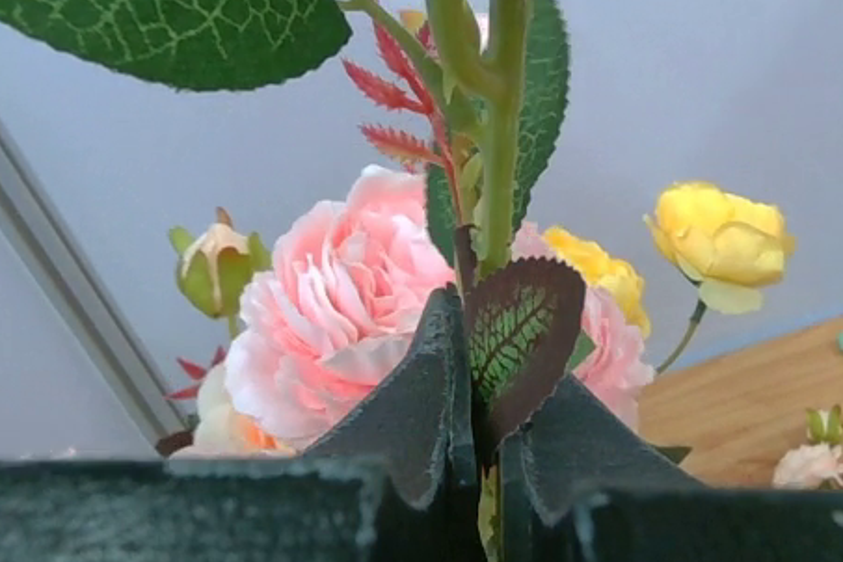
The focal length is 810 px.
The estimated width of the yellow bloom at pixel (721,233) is 5.0cm.
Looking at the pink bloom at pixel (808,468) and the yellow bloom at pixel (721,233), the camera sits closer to the yellow bloom.
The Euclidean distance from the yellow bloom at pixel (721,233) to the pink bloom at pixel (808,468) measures 39.1cm.
